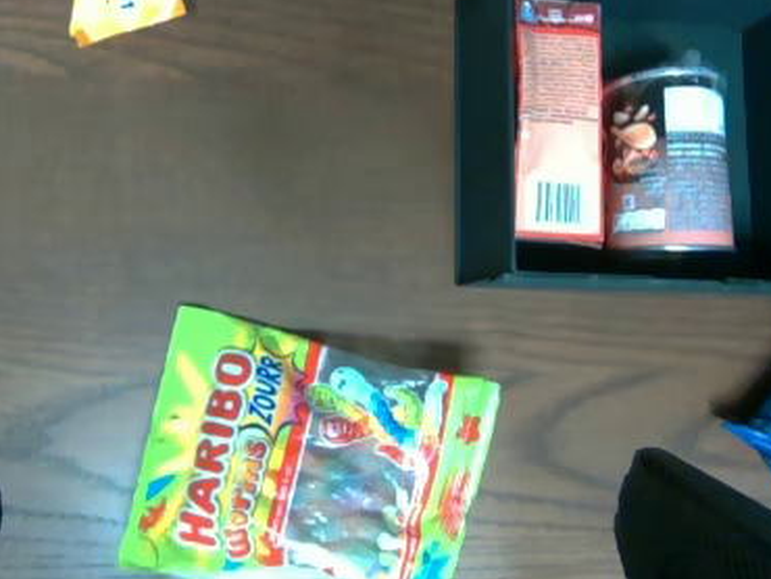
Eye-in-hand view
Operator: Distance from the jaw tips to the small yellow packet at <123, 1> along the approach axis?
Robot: 13.0 inches
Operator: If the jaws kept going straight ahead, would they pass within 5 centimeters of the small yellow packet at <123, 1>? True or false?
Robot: false
